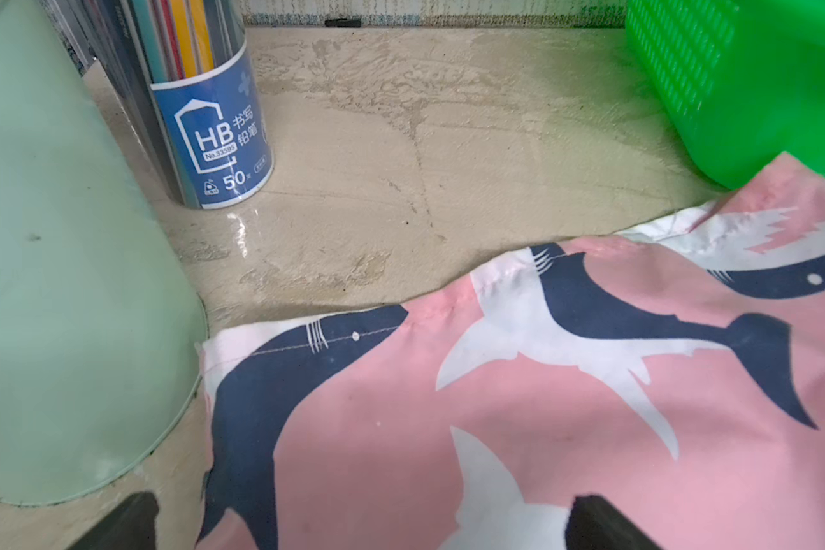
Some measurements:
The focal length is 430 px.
Prompt: Looking across the image horizontally, which side of the gripper fingers is the pink shark-print shorts at (730,367) on?
Response: Right.

Prompt: So, is the green basket at (815,16) currently right of my fingers?
Response: Yes.

Prompt: Down or up in the picture: which way must the green basket at (815,16) go to end up at the pink shark-print shorts at (730,367)?
Response: Down.

